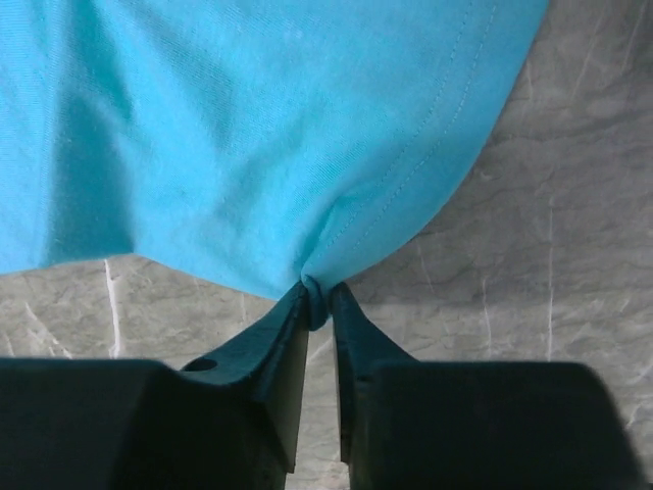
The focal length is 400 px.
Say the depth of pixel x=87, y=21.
about 4.2 inches
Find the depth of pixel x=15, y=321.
about 6.8 inches
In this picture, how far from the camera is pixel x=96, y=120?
about 4.7 inches
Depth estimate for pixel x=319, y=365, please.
about 6.8 inches
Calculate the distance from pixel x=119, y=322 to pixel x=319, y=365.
about 3.4 inches
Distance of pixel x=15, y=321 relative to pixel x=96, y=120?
about 4.4 inches
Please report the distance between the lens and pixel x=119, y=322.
about 6.6 inches
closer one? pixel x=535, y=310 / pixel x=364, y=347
pixel x=364, y=347
